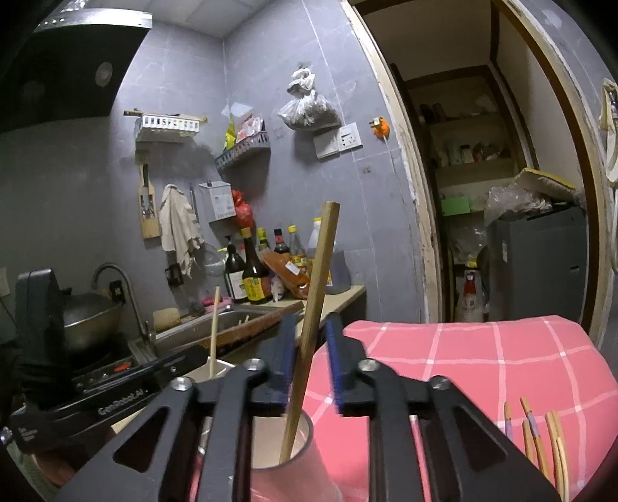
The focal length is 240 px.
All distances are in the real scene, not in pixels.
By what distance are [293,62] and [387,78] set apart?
423 mm

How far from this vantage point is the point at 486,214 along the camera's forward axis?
0.97 metres

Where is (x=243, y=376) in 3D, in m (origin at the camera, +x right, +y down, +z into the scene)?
(-0.021, 0.040, 0.070)

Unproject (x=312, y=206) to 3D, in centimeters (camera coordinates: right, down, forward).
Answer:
(2.0, -18.8, 85.4)

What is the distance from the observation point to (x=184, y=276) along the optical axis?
0.79 meters

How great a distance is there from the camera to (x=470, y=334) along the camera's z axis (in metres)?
0.30

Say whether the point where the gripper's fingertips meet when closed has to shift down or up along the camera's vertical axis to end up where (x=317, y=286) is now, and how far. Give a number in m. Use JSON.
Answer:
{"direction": "up", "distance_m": 0.023}

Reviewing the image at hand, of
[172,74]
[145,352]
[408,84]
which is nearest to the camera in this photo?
[145,352]

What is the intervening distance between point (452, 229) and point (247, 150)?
1596 mm

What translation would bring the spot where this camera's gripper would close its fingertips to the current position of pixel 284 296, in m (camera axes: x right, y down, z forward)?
(-0.080, 0.103, 0.717)

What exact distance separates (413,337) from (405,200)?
0.46 metres

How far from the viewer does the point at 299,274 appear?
786mm

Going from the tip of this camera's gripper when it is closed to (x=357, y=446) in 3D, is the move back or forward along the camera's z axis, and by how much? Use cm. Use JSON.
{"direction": "forward", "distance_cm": 5.1}

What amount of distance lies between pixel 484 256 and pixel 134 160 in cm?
194.6

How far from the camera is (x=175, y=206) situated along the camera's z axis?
0.77m

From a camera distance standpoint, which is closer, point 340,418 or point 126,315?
point 340,418

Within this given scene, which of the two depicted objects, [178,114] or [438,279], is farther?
[178,114]

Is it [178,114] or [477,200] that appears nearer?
[178,114]

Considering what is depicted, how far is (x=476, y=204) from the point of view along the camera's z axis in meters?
1.49

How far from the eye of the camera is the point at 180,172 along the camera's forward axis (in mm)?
818

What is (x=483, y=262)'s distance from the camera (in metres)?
1.28

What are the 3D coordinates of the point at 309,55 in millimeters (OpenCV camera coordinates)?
(13, -817, 701)

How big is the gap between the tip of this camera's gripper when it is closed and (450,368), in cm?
25.1

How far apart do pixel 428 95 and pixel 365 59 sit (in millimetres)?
1383

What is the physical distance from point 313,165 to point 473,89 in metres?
1.76

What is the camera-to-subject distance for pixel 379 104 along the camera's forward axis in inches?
24.77

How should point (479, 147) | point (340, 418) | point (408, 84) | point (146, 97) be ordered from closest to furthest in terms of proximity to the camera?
point (340, 418) < point (146, 97) < point (479, 147) < point (408, 84)
